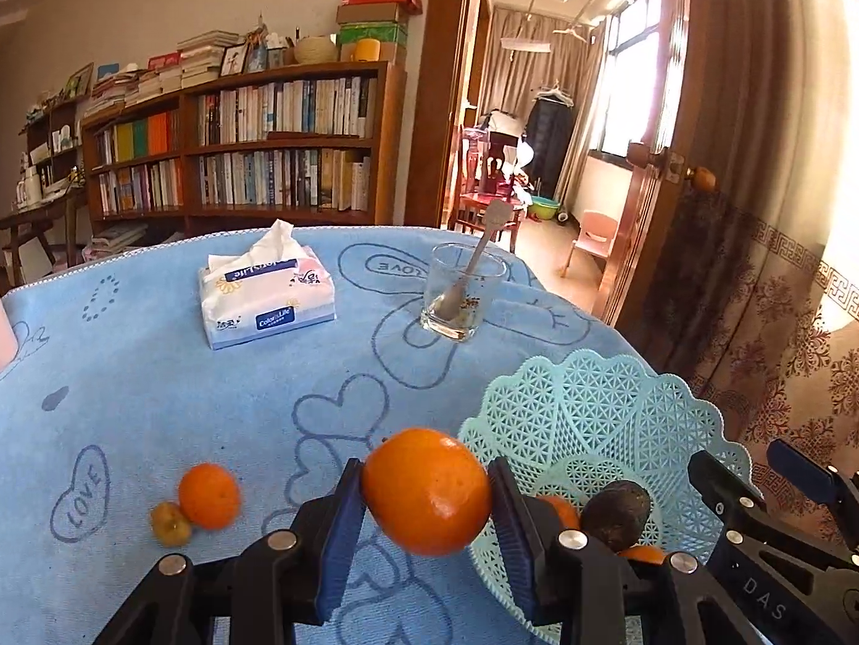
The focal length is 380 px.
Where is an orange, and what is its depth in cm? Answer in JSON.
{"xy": [425, 488], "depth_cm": 10.0}
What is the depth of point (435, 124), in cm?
113.2
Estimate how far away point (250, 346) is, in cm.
31.8
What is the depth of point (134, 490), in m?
0.194
